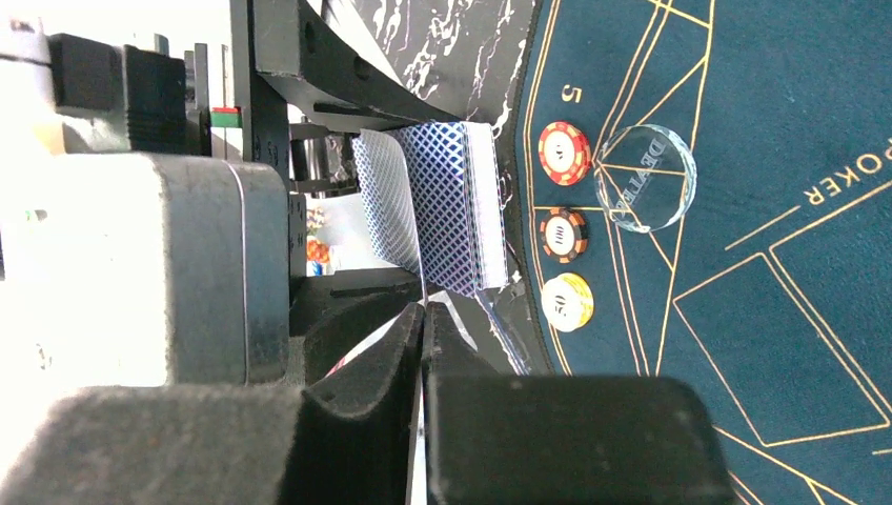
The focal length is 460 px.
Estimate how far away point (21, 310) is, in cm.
7.0
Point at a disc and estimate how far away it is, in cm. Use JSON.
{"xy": [565, 149], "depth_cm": 31.1}
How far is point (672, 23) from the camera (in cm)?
24.3
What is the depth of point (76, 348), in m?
0.064
